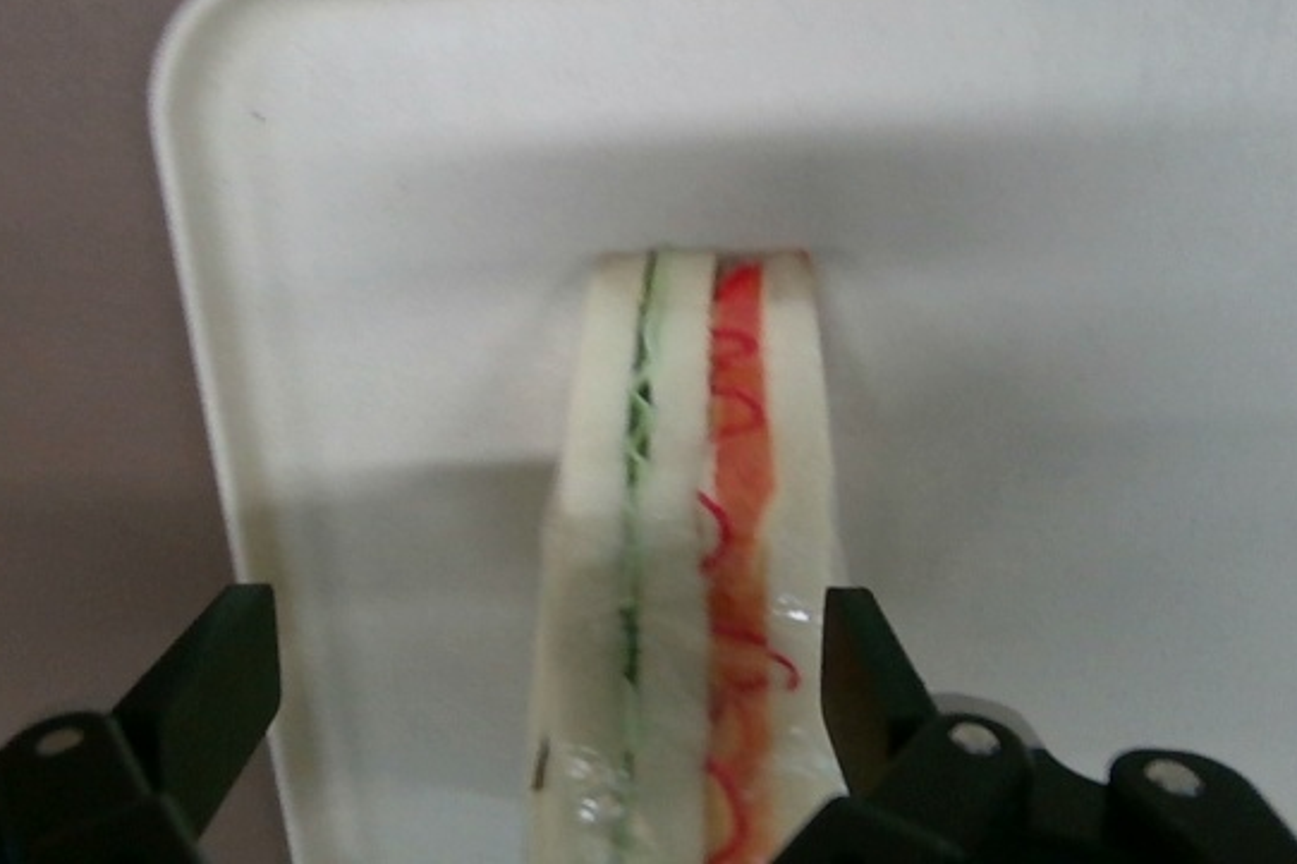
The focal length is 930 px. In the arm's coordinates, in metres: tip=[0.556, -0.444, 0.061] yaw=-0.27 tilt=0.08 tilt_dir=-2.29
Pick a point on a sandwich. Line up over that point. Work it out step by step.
Sandwich: pixel (692, 532)
Going straight down, the gripper lands at: (559, 589)
Offset right in the image ≈ 0.024 m
Offset up in the image ≈ 0.010 m
Image right, in the arm's axes = (cos(yaw), sin(yaw)) = (cos(-0.27), sin(-0.27)) = (0.964, -0.267)
Image up, in the arm's axes = (-sin(yaw), cos(yaw)) = (0.267, 0.964)
Move = offset right * image right + offset up * image up = 0.024 * (0.964, -0.267) + 0.010 * (0.267, 0.964) = (0.026, 0.003) m
New position = tip + move = (0.556, -0.444) + (0.026, 0.003) = (0.582, -0.441) m
Length of the move = sqrt(0.026^2 + 0.003^2) = 0.026 m
Lined up to begin with (within 0.02 m)? 0.026 >= 0.02, so no
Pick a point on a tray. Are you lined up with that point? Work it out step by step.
Tray: pixel (1051, 147)
Going straight down, the gripper lands at: (559, 589)
Offset right in the image ≈ 0.102 m
Offset up in the image ≈ 0.074 m
Image right, in the arm's axes = (cos(yaw), sin(yaw)) = (cos(-0.27), sin(-0.27)) = (0.964, -0.267)
Image up, in the arm's axes = (-sin(yaw), cos(yaw)) = (0.267, 0.964)
Move = offset right * image right + offset up * image up = 0.102 * (0.964, -0.267) + 0.074 * (0.267, 0.964) = (0.118, 0.044) m
New position = tip + move = (0.556, -0.444) + (0.118, 0.044) = (0.674, -0.400) m
Length of the move = sqrt(0.118^2 + 0.044^2) = 0.126 m
Lined up (within 0.02 m)? 0.126 >= 0.02, so no
